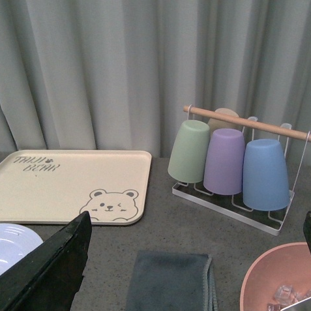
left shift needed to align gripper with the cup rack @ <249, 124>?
no
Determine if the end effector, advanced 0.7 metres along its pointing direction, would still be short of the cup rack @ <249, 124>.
no
